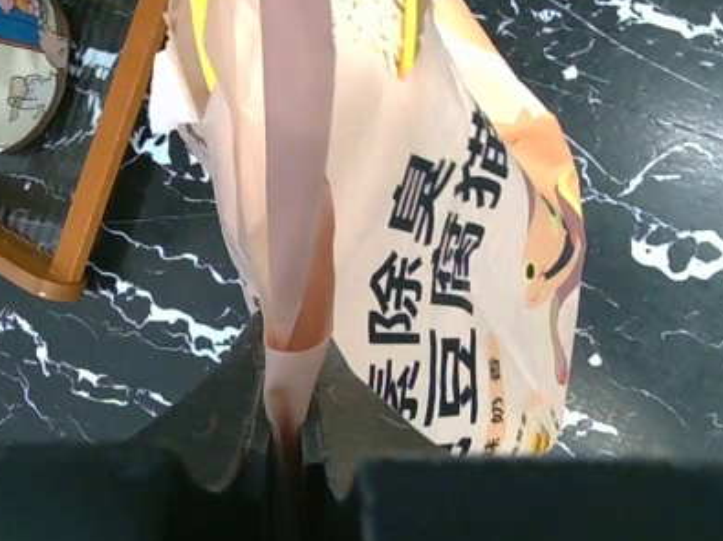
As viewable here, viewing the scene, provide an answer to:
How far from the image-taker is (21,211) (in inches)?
17.72

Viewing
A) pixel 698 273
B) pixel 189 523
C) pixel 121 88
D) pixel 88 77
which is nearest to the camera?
pixel 189 523

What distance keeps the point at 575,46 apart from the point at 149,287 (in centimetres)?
27.1

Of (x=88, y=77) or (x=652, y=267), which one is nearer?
(x=652, y=267)

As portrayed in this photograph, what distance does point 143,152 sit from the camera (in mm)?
418

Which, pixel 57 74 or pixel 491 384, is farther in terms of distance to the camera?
pixel 57 74

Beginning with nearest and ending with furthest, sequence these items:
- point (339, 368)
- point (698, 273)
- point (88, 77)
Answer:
point (339, 368)
point (698, 273)
point (88, 77)

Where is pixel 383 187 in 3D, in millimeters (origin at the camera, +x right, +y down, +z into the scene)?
(4, -18, 152)

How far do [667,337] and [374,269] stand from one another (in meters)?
0.232

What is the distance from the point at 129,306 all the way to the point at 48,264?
5.7 centimetres

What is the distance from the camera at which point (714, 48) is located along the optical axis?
1.060 feet

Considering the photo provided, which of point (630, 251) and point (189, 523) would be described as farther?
point (630, 251)

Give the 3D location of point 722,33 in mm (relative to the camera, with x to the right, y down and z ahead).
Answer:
(158, -105, 322)

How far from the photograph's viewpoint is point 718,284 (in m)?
0.333

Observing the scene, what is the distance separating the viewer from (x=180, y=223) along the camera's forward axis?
0.415 meters

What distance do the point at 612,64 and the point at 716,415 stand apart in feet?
0.548

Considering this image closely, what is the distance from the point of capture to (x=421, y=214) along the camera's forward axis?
16.8cm

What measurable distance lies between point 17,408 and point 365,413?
451 mm

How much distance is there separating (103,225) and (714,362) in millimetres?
340

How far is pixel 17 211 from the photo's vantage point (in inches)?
17.76

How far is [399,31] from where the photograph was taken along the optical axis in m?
0.142

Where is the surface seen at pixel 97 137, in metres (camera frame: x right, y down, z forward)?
(-0.153, -0.077, 0.400)

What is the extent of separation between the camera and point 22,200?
0.448 m
